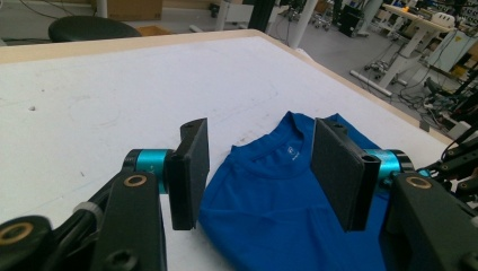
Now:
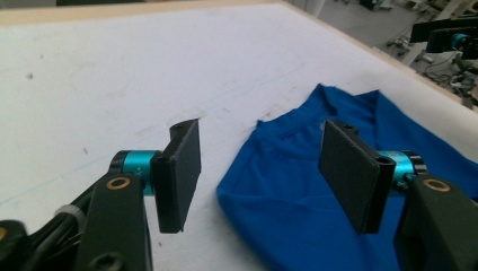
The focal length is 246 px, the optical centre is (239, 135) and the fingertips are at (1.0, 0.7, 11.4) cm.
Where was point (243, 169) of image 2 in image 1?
[218, 188]
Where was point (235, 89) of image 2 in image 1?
[213, 117]
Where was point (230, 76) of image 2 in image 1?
[210, 105]
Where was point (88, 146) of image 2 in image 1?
[84, 169]
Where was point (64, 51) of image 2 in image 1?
[63, 85]
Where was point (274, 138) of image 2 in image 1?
[247, 160]
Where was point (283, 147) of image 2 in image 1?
[254, 168]
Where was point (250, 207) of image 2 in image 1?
[223, 219]
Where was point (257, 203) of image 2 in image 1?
[229, 217]
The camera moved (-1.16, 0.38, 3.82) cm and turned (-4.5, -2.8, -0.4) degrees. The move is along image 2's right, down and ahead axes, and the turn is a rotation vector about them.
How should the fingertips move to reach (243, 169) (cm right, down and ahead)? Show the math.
Match in image 1: (218, 188)
Lens distortion: small
Without the rotation = (218, 188) rotated by (4.5, 2.8, 0.4) degrees = (230, 168)
Parallax in x = 230 - 243 = -13 px
Pixels from centre = 230 - 239 = -9 px
Depth = (focal length * move right - pixels from centre * move ahead) / parallax = (246 * (-1.16) - (-9) * 3.82) / (-13) = (-285.36 - (-34.38)) / (-13) = -250.98 / (-13) = 19.3 cm
Right of the camera = (x - centre x) * depth / focal length = (243 - 239) * 19.3 / 246 = 0.3 cm
Down from the camera = (y - centre y) * depth / focal length = (169 - 135) * 19.3 / 246 = 2.7 cm
Offset = (right, down, depth) - fingertips = (0.3, 2.7, 19.3) - (1.0, 0.7, 11.4) = (-0.7, 2.0, 7.9) cm
Is that point where the fingertips would close? no
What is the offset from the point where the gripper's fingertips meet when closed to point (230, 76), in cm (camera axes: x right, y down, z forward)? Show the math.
Match in image 1: (210, 105)
Lens distortion: small
Without the rotation = (210, 105) rotated by (4.5, 2.8, 0.4) degrees = (222, 85)
Parallax in y = 85 - 76 = 9 px, too small to triangulate
Estimated depth ≈ 29.5 cm
Right of the camera = (x - centre x) * depth / focal length = (230 - 239) * 29.5 / 246 = -1.1 cm
Down from the camera = (y - centre y) * depth / focal length = (76 - 135) * 29.5 / 246 = -7.1 cm
Offset = (right, down, depth) - fingertips = (-1.1, -7.1, 29.5) - (1.0, 0.7, 11.4) = (-2.1, -7.8, 18.1) cm
Is that point where the fingertips would close? no
